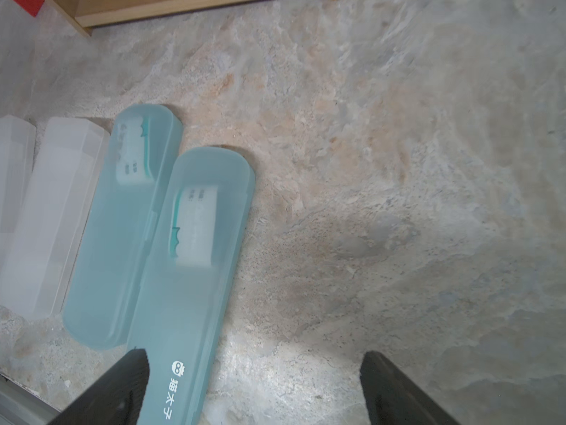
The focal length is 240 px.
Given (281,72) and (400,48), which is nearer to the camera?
(400,48)

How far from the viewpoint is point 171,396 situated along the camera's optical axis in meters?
0.166

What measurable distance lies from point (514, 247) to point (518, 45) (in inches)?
5.01

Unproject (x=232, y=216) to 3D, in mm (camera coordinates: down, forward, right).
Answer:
(4, 189, -42)

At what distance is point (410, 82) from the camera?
7.71 inches

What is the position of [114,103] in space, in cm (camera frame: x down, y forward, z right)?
(-12.2, 26.7, -20.3)

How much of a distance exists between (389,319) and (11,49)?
2.070ft

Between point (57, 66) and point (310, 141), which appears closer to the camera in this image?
point (310, 141)

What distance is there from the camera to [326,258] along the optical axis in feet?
0.598

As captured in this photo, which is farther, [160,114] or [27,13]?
[27,13]

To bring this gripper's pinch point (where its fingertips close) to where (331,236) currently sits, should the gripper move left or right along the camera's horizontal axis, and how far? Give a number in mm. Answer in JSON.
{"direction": "right", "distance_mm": 47}

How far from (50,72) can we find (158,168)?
0.908 feet

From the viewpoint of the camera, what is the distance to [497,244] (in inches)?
6.44

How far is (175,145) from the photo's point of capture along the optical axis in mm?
230

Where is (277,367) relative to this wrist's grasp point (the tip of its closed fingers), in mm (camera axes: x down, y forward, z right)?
(53, 80, 6)

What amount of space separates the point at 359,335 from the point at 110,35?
1.375 feet

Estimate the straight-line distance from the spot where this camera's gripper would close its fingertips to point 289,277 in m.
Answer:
0.094

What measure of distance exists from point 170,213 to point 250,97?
12.5 centimetres

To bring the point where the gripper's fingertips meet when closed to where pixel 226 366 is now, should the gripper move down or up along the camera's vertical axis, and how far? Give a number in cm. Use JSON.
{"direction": "down", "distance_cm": 5.9}

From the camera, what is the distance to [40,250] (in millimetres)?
218

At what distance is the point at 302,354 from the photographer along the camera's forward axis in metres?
0.171

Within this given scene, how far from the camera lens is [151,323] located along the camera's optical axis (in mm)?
182

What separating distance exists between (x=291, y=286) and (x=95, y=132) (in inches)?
10.23

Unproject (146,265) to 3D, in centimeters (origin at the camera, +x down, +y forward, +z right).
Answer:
(4.4, 19.6, -12.1)

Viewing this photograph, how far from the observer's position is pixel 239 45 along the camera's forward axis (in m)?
0.240

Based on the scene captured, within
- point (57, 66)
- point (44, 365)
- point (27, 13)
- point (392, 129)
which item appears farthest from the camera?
point (27, 13)

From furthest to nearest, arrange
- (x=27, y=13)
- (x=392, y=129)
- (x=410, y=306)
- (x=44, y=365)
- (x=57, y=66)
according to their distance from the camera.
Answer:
1. (x=27, y=13)
2. (x=57, y=66)
3. (x=44, y=365)
4. (x=392, y=129)
5. (x=410, y=306)
